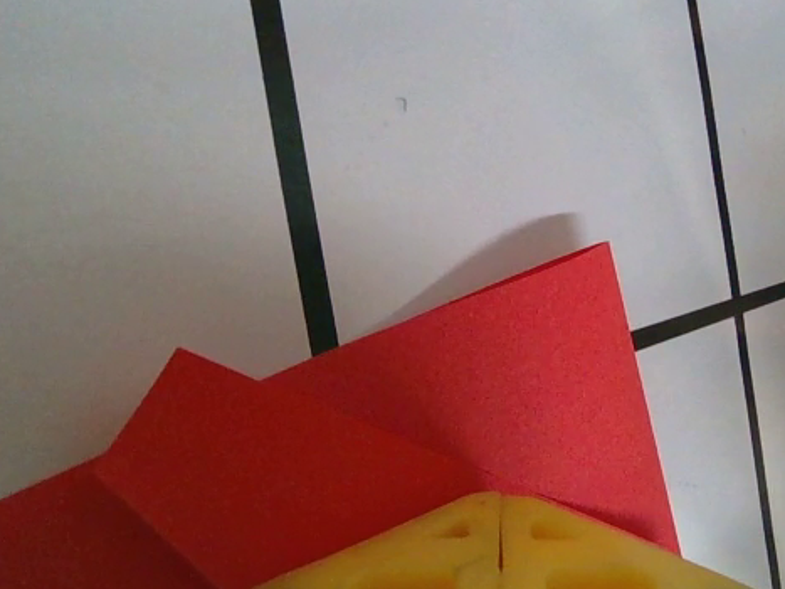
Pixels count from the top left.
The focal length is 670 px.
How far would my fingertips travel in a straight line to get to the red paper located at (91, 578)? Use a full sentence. The red paper located at (91, 578) sits 50 mm from the gripper's fingertips.
